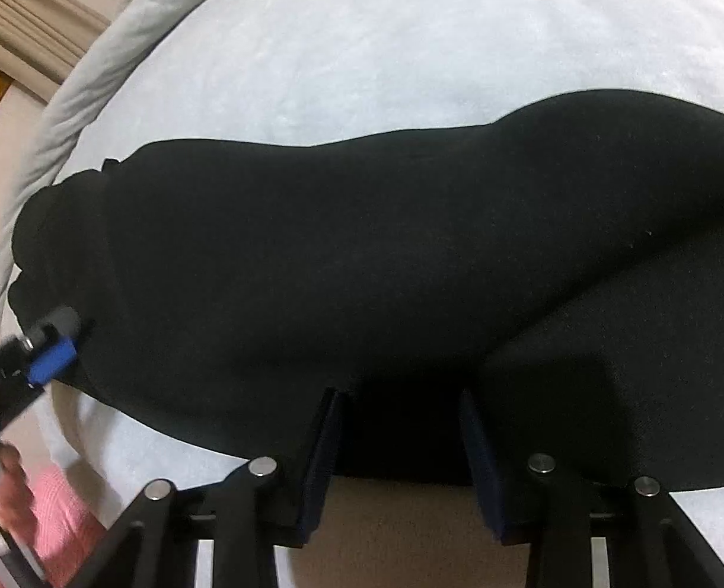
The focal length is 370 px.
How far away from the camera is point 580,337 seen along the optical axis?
0.098 m

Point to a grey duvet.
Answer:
(164,18)

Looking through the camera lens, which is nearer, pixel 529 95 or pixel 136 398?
pixel 529 95

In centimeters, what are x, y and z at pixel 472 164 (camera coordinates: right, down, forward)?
(3.9, -4.7, 12.2)

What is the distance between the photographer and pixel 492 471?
72mm

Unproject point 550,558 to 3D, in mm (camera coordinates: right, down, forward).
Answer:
(31, 47, 44)

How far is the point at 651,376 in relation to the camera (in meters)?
0.084

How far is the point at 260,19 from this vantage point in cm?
29.3

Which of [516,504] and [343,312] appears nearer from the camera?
[516,504]

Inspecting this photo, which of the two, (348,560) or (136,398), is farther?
(136,398)

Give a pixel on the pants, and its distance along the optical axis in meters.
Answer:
(401, 255), 0.121 meters

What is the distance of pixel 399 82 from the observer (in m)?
0.172

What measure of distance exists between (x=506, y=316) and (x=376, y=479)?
7.3cm

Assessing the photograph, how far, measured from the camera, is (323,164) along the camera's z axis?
0.153 meters

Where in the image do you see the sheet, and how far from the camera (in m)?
(461, 18), 0.171 m

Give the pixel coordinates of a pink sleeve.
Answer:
(45, 504)

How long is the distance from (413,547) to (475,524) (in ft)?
0.079

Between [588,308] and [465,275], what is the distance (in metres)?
0.042

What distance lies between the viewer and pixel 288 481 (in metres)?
0.075

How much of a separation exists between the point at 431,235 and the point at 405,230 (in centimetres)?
1.0

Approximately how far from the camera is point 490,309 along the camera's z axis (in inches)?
4.30
